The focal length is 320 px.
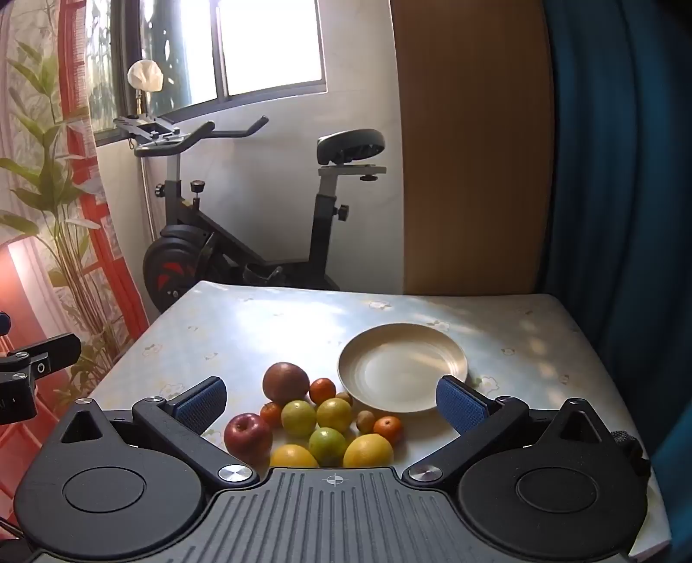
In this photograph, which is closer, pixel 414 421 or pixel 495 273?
pixel 414 421

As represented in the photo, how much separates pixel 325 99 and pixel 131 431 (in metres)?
1.240

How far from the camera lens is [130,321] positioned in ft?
3.119

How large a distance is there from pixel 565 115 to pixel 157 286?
1507 mm

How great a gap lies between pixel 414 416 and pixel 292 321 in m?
0.319

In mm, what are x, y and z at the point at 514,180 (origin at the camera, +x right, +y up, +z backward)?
(363, 243, -536)

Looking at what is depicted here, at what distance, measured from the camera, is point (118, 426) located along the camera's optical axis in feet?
0.245

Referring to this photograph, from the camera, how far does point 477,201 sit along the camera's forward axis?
1.896 feet

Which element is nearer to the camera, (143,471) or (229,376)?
(143,471)

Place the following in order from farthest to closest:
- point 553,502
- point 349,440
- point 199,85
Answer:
point 199,85 > point 349,440 > point 553,502

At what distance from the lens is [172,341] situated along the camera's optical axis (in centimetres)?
61.8

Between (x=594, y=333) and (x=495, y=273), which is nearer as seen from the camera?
(x=594, y=333)

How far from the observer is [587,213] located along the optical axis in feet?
1.575

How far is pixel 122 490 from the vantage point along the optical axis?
45 millimetres

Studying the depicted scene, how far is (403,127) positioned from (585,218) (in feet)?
1.353

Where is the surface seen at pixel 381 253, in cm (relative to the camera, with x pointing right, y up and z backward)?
(21.1, 20.7, -133.0)

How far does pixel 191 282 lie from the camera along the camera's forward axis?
121.0cm

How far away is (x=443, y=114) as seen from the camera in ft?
1.646

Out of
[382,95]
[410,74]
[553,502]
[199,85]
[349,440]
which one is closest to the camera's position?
[553,502]

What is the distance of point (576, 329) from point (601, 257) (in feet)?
0.504

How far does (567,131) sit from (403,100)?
33.8cm

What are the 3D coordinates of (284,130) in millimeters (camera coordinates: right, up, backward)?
(-179, 670, -1124)

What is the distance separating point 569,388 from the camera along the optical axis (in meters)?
0.397
